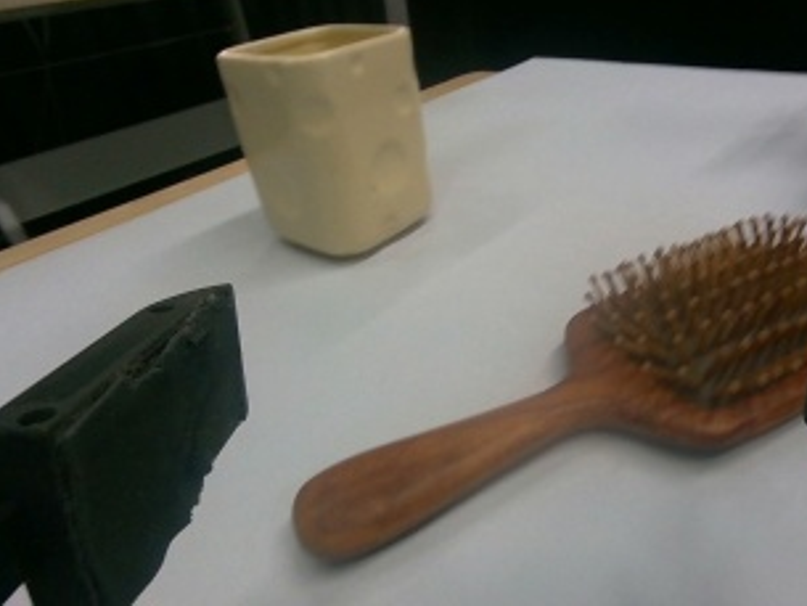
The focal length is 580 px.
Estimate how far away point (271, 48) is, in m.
0.327
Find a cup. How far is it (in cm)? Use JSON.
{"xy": [326, 136], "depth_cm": 28.4}
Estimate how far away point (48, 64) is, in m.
1.422
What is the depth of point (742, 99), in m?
0.502
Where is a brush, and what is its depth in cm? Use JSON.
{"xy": [649, 355], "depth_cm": 20.4}
